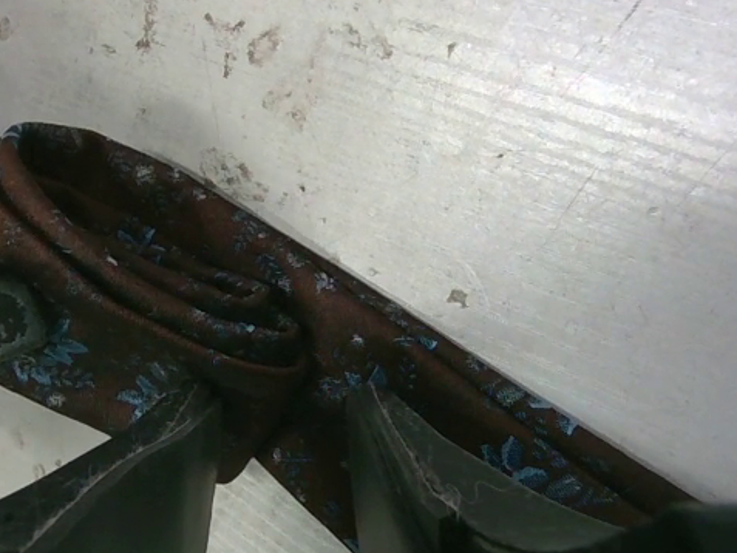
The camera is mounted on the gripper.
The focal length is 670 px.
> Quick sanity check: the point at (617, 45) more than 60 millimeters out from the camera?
yes
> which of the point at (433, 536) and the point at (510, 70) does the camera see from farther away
point at (510, 70)
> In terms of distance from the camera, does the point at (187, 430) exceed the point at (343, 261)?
no
